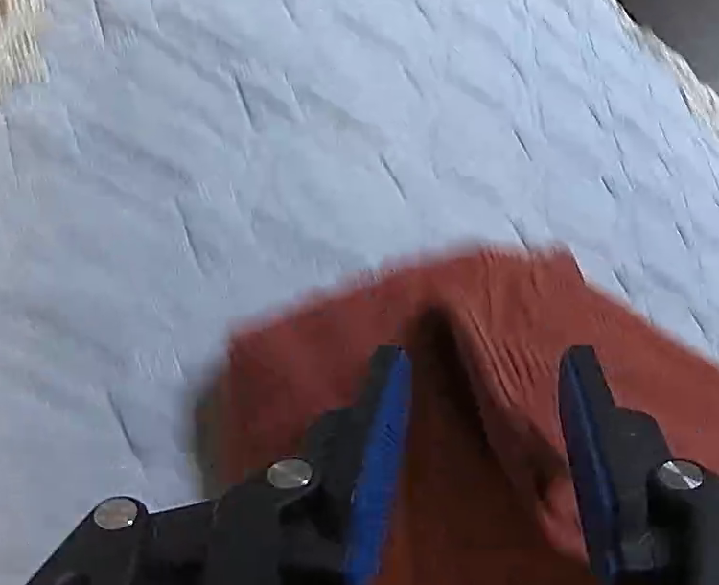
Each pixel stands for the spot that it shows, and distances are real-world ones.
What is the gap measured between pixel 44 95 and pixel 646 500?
0.616 ft

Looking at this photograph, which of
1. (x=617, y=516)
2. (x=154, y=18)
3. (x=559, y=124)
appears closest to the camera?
(x=617, y=516)

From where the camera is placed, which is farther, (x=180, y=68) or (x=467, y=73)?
(x=467, y=73)

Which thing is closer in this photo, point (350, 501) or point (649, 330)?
point (350, 501)

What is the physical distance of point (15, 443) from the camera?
0.399ft

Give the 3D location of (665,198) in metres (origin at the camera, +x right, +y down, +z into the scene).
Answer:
(0.185, -0.054, 0.321)

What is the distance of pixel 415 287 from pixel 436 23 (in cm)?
17.4

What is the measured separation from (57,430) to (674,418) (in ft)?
0.701

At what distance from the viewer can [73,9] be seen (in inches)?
6.97

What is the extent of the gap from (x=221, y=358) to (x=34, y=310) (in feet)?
0.173

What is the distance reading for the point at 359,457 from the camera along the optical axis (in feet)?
0.287

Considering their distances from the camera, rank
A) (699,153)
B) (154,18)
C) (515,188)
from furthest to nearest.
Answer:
(699,153)
(515,188)
(154,18)

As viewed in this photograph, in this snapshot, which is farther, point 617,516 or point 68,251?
point 68,251

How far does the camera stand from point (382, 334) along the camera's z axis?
0.551ft

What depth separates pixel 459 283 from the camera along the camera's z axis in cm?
18.3

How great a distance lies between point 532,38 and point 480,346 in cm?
24.7

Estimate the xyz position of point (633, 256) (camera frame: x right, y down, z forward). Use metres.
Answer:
(0.137, -0.016, 0.275)

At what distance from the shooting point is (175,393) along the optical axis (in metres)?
0.148

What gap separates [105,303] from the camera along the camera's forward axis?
148 mm

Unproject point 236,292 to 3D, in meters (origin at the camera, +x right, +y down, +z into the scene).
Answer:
(-0.036, 0.000, 0.170)

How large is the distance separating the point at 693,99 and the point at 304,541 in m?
0.496

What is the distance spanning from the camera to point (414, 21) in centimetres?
27.5

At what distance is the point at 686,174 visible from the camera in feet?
1.162
